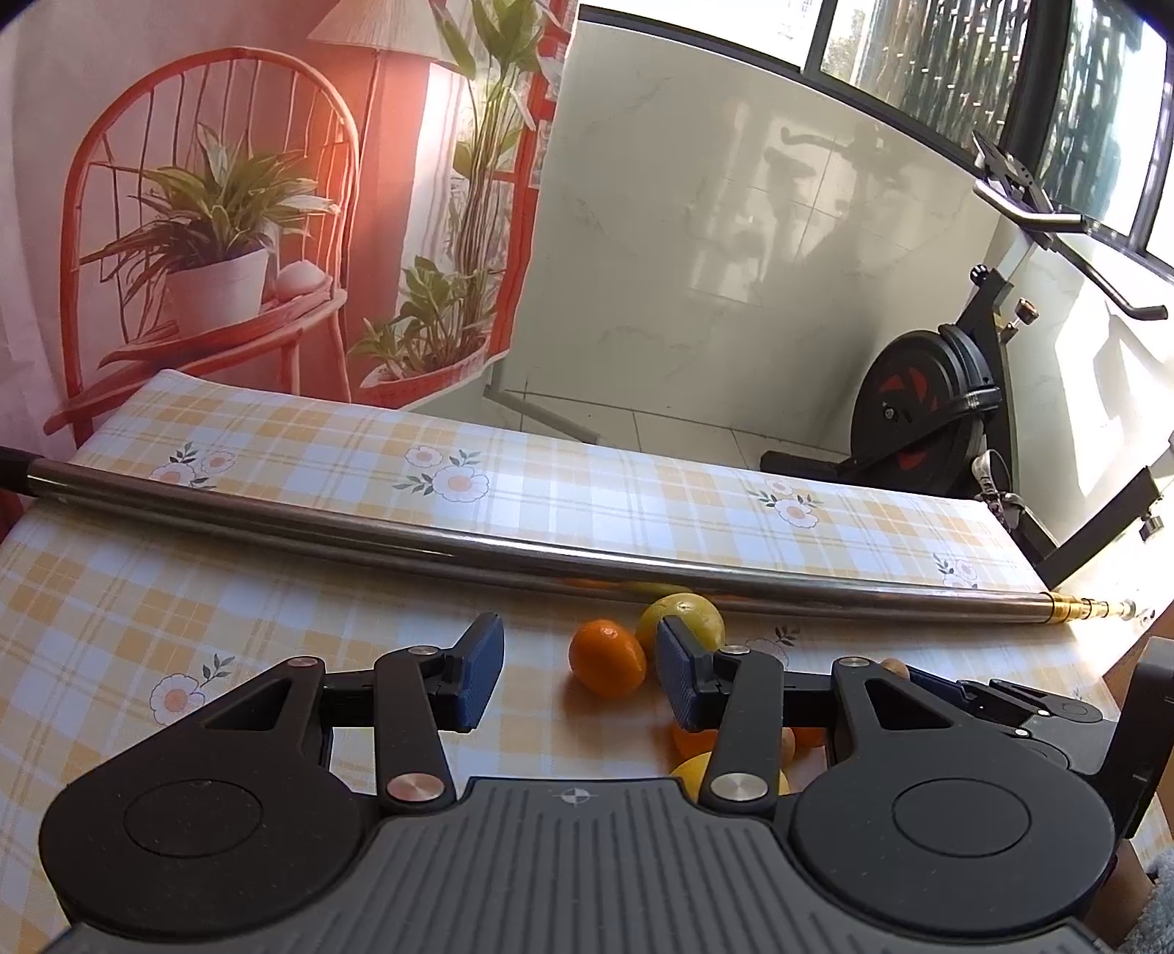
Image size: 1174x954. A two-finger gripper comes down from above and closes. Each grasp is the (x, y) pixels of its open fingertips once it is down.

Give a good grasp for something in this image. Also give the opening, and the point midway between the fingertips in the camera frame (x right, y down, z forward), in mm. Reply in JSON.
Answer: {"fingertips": [[554, 636], [657, 703]], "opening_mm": 64, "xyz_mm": [14, 87, 267]}

